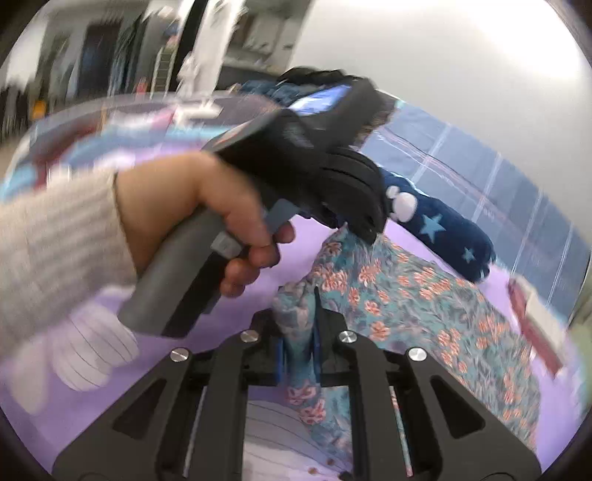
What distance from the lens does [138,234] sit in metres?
0.077

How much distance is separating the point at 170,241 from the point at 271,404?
0.366 ft

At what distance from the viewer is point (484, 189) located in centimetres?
73.3

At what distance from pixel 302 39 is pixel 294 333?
206.5 centimetres

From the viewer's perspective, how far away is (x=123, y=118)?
30.4 cm

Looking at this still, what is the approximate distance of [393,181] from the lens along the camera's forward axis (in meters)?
0.462

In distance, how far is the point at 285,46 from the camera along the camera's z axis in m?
2.740

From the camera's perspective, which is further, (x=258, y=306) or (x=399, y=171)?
(x=399, y=171)

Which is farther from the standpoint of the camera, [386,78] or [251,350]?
[386,78]

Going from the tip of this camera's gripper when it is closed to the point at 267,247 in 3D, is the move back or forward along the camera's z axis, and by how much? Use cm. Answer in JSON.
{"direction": "back", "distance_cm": 2.0}

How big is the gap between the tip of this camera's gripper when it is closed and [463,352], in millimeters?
216

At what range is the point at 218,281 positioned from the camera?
3.88 inches

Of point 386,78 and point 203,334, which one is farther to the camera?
point 386,78

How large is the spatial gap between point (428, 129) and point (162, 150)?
1.090 metres

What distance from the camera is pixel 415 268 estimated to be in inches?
10.63

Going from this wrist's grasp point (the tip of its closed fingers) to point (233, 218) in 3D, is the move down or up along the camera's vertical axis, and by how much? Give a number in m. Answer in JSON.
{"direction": "up", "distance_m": 0.043}

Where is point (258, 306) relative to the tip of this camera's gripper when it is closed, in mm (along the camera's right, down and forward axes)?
(-32, 22, 46)

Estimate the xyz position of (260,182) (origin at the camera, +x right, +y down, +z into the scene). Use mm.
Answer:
(-16, -24, 99)

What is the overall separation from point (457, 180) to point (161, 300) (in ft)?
3.476

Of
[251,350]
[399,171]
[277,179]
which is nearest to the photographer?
[251,350]

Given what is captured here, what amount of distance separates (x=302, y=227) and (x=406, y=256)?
0.150 m

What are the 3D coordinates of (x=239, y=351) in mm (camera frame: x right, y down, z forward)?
(-20, 41, 71)

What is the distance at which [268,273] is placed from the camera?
0.207 meters

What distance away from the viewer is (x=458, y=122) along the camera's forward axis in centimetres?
87.9

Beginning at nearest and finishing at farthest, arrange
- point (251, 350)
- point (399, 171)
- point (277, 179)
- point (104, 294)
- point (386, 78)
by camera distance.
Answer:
point (251, 350)
point (277, 179)
point (104, 294)
point (399, 171)
point (386, 78)

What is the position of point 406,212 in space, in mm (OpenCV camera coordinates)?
(225, -45, 424)

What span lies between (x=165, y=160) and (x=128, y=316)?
66mm
